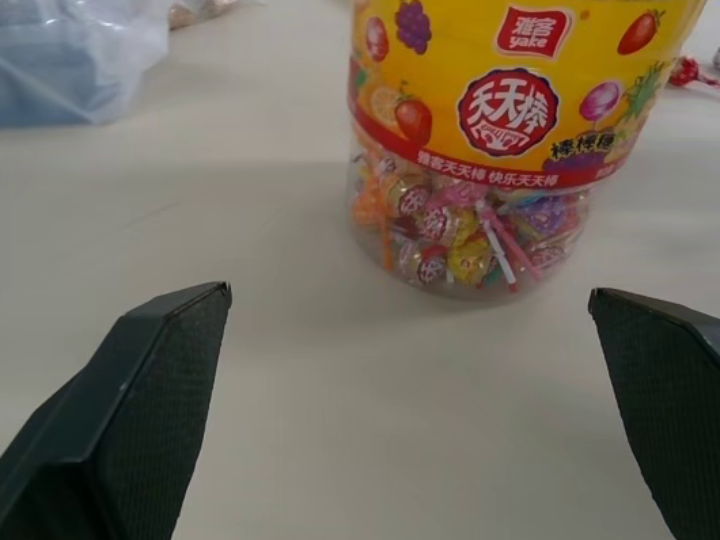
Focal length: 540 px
(1) Give me the range from the camera to the spot at pixel x=703, y=315. Answer in centimeters.
Solution: 7.5 cm
(2) Give me the range from the camera to the spot at pixel x=454, y=79. Answer in centimeters.
Solution: 17.5 cm
(3) Give me the range from the camera to the spot at pixel x=212, y=339. Answer in centimeters.
Solution: 9.2 cm
(4) Give me the range from the camera to the spot at pixel x=137, y=35. Answer in centimeters.
Solution: 30.9 cm
